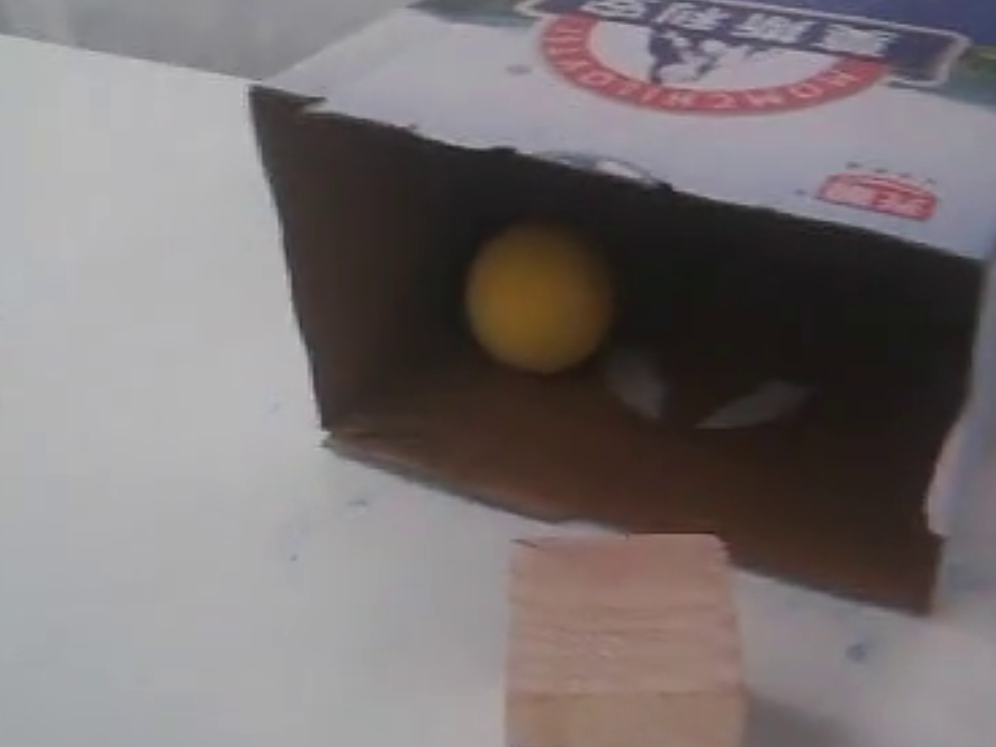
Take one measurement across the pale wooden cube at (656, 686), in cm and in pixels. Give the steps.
Actual size ≈ 5.9 cm
Opposite edges: (508, 686), (743, 686)
Size in pixels = 743 - 508 = 235 px
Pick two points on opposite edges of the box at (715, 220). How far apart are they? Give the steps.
Actual size ≈ 23.5 cm
Opposite edges: (252, 105), (980, 286)
Size in pixels = sqrt((980 - 252)^2 + (286 - 105)^2) = 750 px
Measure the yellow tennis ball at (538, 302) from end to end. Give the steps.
Actual size ≈ 5.8 cm
Opposite edges: (529, 371), (550, 224)
Size in pixels = sqrt((550 - 529)^2 + (371 - 224)^2) = 148 px
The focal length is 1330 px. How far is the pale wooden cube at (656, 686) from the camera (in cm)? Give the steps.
Distance = focal length * actual size / size in pixels = 1330 * 5.9 / 235 = 33.4 cm
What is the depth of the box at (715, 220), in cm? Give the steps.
Distance = focal length * actual size / size in pixels = 1330 * 23.5 / 750 = 41.7 cm
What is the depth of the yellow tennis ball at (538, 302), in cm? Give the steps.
Distance = focal length * actual size / size in pixels = 1330 * 5.8 / 148 = 52.1 cm
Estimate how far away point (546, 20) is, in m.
0.49
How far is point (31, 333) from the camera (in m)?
0.58
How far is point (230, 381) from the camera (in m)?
0.55
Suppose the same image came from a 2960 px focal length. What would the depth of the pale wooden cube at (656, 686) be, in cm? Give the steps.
Distance = focal length * actual size / size in pixels = 2960 * 5.9 / 235 = 74.3 cm
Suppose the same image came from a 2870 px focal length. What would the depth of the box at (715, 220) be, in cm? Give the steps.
Distance = focal length * actual size / size in pixels = 2870 * 23.5 / 750 = 89.9 cm
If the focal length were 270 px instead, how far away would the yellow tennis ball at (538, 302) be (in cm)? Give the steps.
Distance = focal length * actual size / size in pixels = 270 * 5.8 / 148 = 10.6 cm
